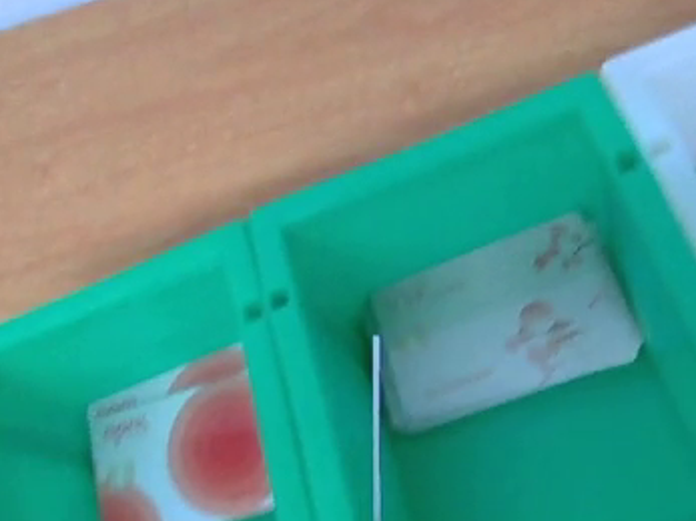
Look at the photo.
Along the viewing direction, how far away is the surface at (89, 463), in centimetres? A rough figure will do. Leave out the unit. 31
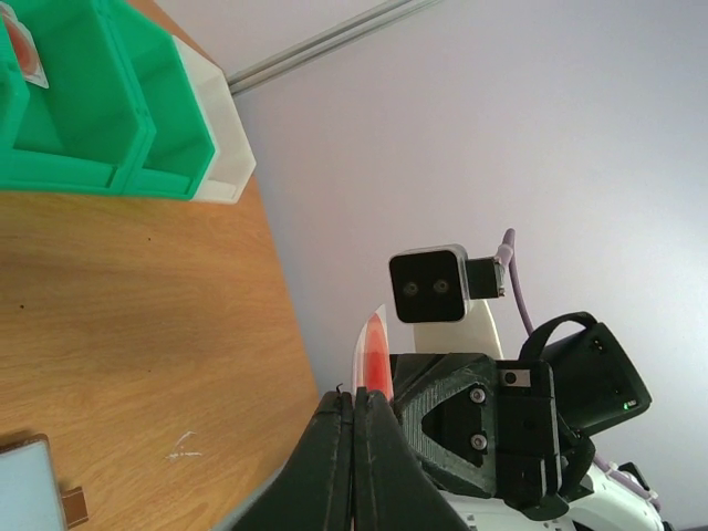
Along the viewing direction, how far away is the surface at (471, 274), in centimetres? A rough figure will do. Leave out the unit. 24
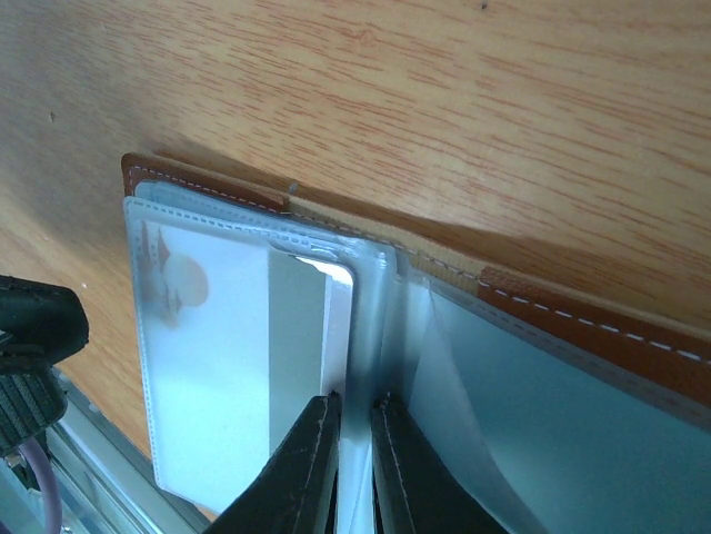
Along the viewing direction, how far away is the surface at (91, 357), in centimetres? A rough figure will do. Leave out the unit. 18
